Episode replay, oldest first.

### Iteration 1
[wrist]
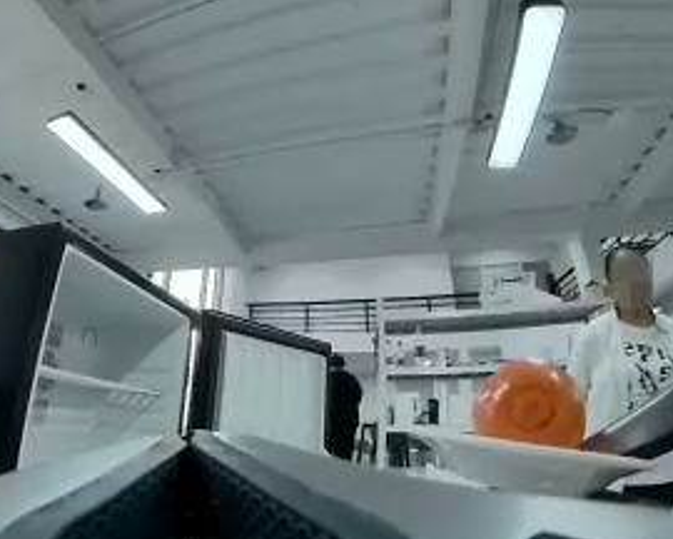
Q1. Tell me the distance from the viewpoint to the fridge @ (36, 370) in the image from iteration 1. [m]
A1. 0.32

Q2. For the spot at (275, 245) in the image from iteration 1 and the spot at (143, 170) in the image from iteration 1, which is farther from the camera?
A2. spot at (275, 245) in the image from iteration 1


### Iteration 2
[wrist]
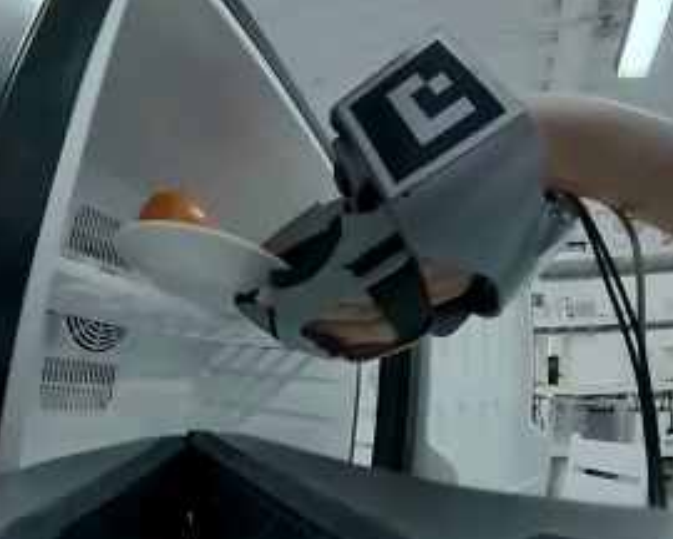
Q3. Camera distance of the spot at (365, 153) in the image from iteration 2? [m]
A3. 0.15

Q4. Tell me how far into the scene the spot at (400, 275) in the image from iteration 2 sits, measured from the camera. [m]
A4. 0.16

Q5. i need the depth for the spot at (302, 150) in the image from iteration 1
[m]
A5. 2.79

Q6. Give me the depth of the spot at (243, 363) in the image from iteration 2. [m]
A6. 0.44

